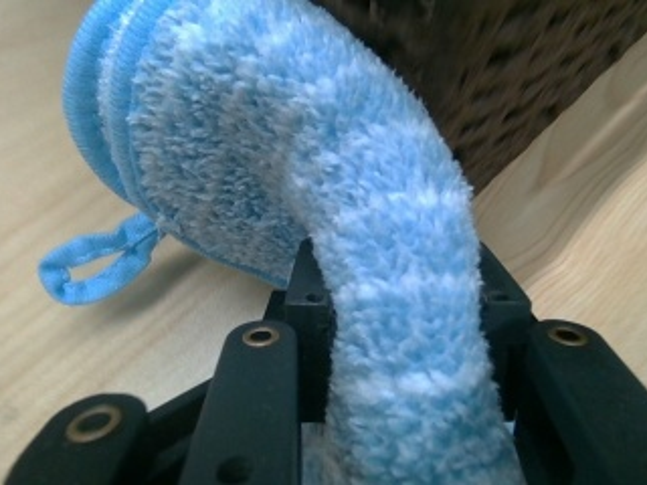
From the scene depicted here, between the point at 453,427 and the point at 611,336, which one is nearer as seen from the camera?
the point at 453,427

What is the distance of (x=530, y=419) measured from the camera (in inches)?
2.75

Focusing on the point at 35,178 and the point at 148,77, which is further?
the point at 35,178

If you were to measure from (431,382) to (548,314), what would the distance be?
0.100m

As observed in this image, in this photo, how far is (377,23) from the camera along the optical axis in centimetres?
7.3

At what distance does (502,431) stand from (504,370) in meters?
0.011

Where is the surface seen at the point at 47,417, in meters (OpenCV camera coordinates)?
(-0.087, 0.056, 0.143)

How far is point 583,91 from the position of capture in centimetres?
18.3

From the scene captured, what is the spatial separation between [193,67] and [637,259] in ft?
0.515

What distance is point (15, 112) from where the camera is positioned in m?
0.201

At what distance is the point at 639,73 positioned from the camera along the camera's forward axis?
0.187 metres

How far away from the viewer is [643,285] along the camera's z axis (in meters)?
0.146

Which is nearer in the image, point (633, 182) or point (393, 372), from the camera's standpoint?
point (393, 372)

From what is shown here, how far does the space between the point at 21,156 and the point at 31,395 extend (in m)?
0.102

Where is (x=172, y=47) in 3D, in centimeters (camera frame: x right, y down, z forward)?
(-2.7, -3.5, 8.0)

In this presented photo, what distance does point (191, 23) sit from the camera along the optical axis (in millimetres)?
79

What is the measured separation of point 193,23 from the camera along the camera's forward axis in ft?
0.260

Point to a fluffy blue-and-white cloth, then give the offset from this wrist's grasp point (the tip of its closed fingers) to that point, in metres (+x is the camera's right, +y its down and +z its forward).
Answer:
[350, 221], offset (-0.011, -0.011, -0.041)
